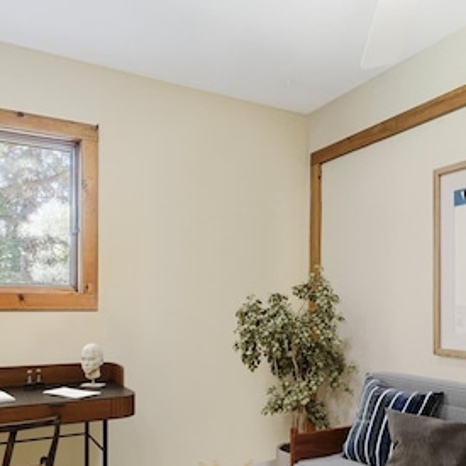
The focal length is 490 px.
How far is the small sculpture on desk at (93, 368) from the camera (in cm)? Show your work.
Edges: (92, 342), (92, 389)
Real size ≈ 28.2 cm
Size in pixels = 389 − 342 = 47 px
Depth = focal length × real size / size in pixels = 490 × 28.2 / 47 = 294.0 cm
